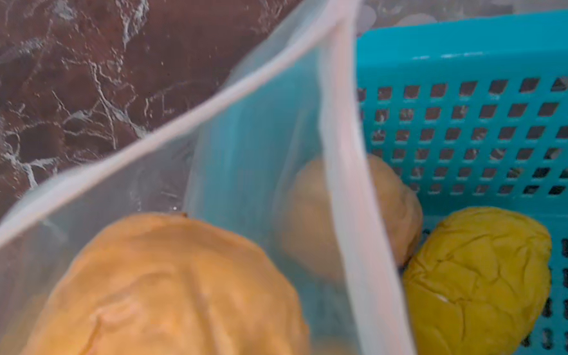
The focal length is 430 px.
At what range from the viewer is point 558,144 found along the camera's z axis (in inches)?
9.57

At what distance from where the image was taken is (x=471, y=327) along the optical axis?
0.218 metres

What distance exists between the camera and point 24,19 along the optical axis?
0.403 metres

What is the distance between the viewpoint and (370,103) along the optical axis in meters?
0.229

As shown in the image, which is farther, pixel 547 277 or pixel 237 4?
pixel 237 4

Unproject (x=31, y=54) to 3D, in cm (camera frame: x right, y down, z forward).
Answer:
(-24.1, -11.3, 38.6)

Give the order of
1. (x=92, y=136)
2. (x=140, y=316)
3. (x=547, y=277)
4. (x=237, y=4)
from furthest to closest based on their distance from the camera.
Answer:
(x=237, y=4) > (x=92, y=136) > (x=547, y=277) > (x=140, y=316)

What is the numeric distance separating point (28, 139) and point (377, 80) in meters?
0.295

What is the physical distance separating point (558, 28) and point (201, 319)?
0.190 metres

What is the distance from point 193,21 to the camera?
0.369 meters

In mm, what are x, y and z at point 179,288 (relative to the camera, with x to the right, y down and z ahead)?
(-18, 17, 70)

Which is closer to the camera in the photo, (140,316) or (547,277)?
(140,316)

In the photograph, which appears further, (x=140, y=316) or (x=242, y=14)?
(x=242, y=14)

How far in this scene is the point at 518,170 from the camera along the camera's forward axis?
264 millimetres

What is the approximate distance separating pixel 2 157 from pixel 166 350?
0.371 metres

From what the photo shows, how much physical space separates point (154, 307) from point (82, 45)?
1.235 ft

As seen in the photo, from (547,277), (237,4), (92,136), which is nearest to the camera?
(547,277)

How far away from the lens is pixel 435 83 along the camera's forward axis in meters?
0.218

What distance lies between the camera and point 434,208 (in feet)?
0.936

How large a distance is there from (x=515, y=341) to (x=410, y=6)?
21.3 centimetres

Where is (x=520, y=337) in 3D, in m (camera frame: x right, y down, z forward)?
(0.101, 0.069, 0.223)

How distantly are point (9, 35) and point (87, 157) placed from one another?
17.5 centimetres

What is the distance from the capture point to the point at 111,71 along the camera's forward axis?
14.33 inches
